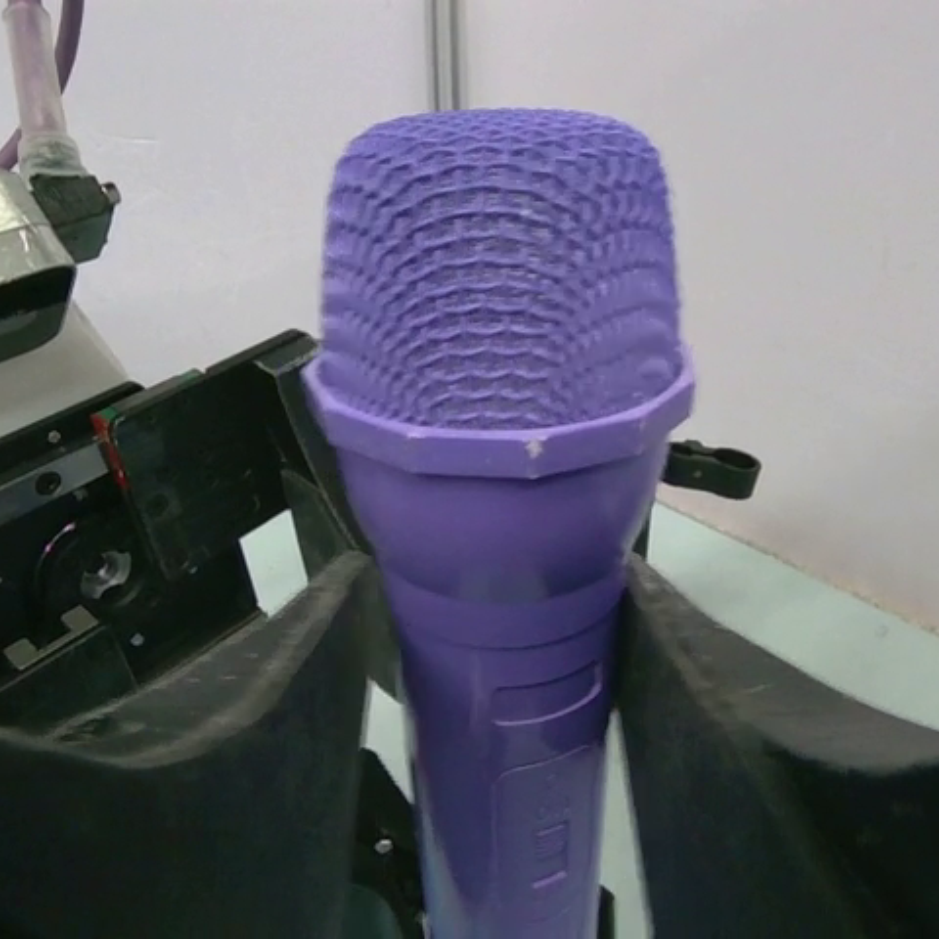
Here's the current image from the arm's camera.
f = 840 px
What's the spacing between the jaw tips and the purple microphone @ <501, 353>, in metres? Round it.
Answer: 0.07 m
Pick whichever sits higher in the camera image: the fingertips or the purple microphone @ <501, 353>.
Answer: the purple microphone @ <501, 353>
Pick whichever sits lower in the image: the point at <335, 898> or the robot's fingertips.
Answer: the point at <335, 898>
